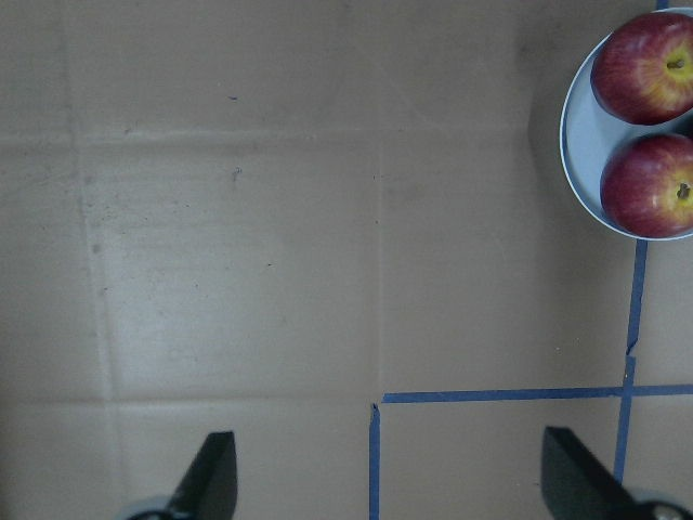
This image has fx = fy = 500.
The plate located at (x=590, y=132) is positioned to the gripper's right.
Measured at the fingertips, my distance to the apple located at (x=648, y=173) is 31.8 cm.
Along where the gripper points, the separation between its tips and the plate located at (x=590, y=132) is 26.8 cm.
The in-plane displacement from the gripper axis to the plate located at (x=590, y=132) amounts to 18.8 cm right and 14.0 cm up.
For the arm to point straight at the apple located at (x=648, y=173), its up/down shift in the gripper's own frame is 10.2 cm up.
